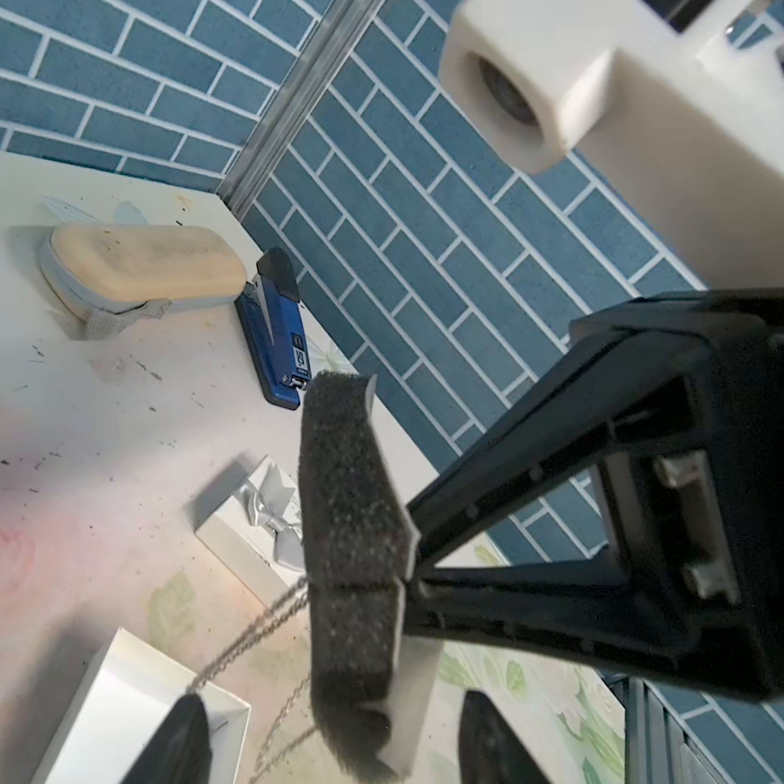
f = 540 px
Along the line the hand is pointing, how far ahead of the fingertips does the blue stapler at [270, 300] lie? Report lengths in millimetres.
It's 418 millimetres.
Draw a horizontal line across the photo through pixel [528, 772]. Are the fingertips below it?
No.
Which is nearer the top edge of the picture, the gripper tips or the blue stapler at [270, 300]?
The blue stapler at [270, 300] is nearer the top of the picture than the gripper tips.
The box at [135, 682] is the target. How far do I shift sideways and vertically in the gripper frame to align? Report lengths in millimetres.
The in-plane displacement from the gripper axis to the box at [135, 682] amounts to 89 millimetres left and 134 millimetres down.
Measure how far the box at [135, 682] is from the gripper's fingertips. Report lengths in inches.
Close to 7.5 inches.
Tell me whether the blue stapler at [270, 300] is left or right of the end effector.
Left, that's it.
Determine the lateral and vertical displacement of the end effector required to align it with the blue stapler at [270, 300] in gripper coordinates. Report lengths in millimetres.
Move the gripper 56 millimetres left and 69 millimetres down.
